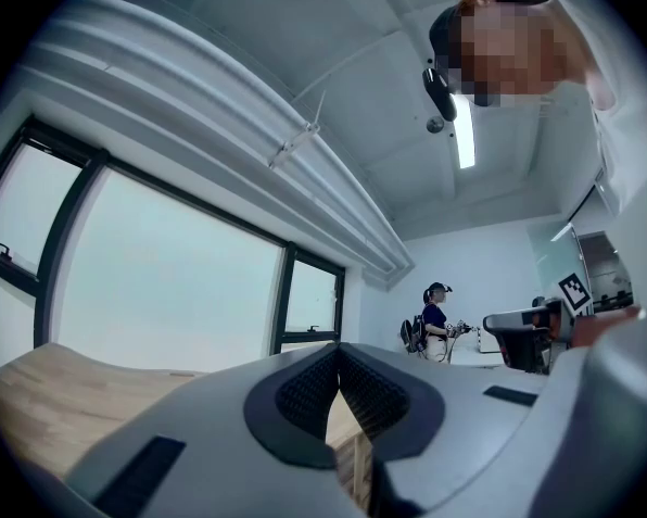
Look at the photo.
how far is the spot at (282,335) from the spot at (263,204) in real life
about 1.1 metres

What distance is the spot at (252,295) from the camera at?
about 1.3 metres

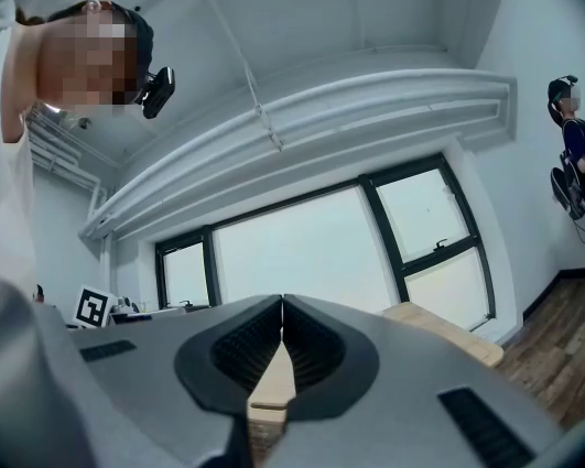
how far is the spot at (303,112) from the spot at (418,97) in real life
about 0.9 metres

What distance is the spot at (275,141) from the camera at?
about 1.0 metres

